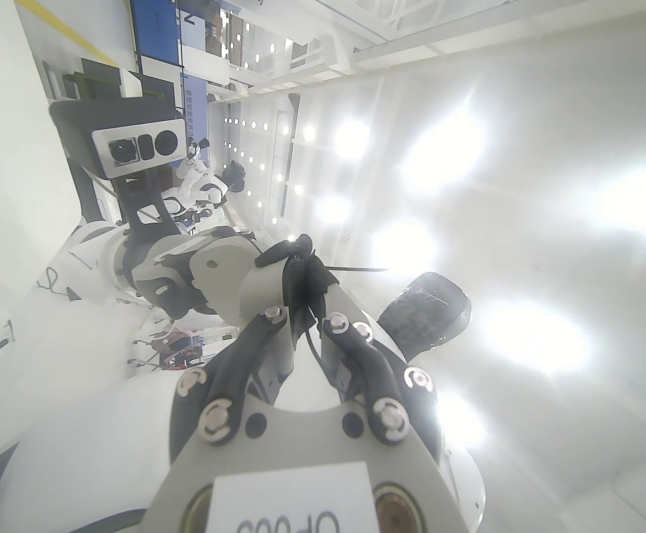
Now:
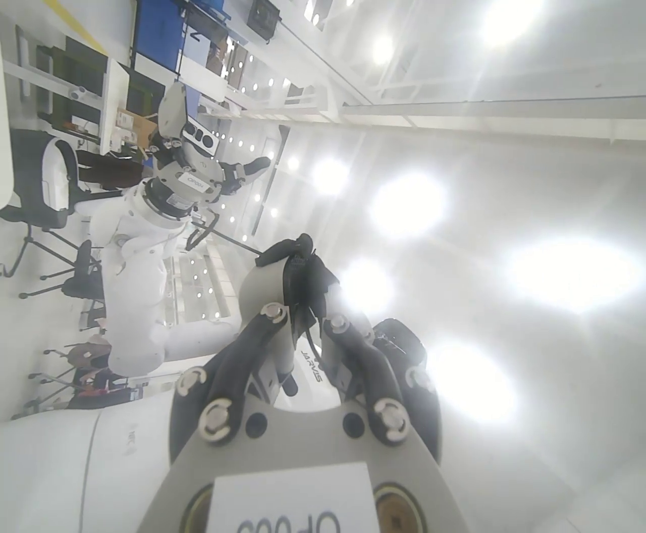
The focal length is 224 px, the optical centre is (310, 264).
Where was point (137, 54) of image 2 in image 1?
[142, 57]
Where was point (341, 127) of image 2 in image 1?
[356, 79]
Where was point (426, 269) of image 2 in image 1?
[470, 219]
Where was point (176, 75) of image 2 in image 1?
[181, 68]
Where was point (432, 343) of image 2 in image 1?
[484, 298]
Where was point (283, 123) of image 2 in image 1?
[293, 90]
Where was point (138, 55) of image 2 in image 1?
[143, 58]
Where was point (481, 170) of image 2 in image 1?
[532, 88]
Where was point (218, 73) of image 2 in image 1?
[218, 54]
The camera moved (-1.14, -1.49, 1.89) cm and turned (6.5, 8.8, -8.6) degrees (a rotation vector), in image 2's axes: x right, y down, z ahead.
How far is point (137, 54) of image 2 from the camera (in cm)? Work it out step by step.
In image 1: (142, 57)
Lens distortion: small
With the camera's turn undone = (142, 57) rotated by (-6.5, -8.8, 8.6) degrees = (137, 54)
Shift in x = 137 − 137 = 0 px, too small to triangulate
Estimated depth ≈ 412.2 cm
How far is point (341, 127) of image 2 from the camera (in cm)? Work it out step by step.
In image 1: (356, 79)
Lens distortion: small
With the camera's turn undone = (356, 79) rotated by (-6.5, -8.8, 8.6) degrees = (341, 128)
Shift in y = 128 − 127 = 1 px, too small to triangulate
Estimated depth ≈ 474.7 cm
